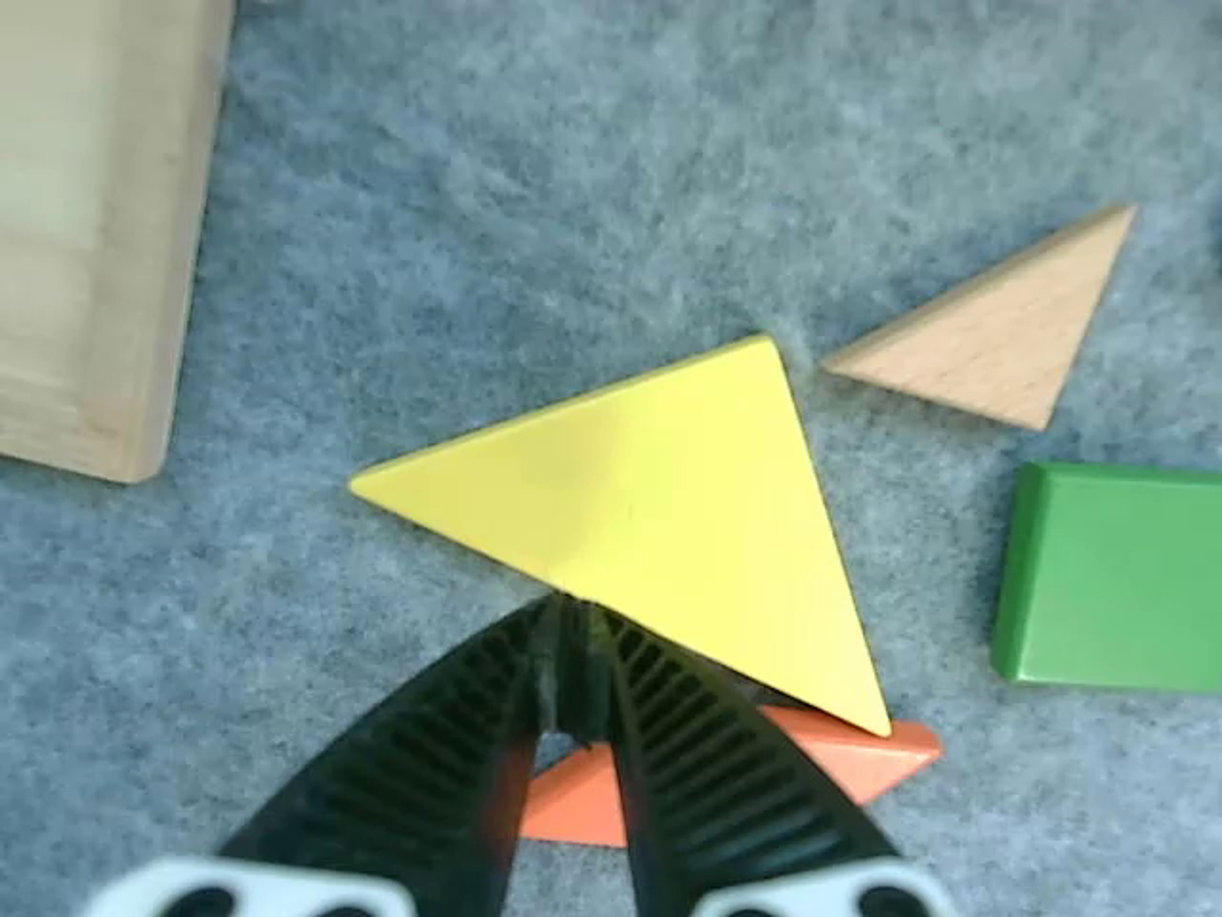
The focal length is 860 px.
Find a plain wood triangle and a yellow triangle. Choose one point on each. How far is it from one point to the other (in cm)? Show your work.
Plain wood triangle: at (991, 337), depth: about 12.5 cm
Yellow triangle: at (642, 507), depth: about 13.1 cm
Offset across the image: about 5.6 cm
Depth offset = 13.1 - 12.5 = 0.6 cm
Straight-line distance = sqrt(offset across the image^2 + depth offset^2) = sqrt(5.6^2 + 0.6^2) = 5.6 cm
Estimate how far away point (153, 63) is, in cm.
12.0
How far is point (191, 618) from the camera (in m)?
0.15
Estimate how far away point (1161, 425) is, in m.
0.14
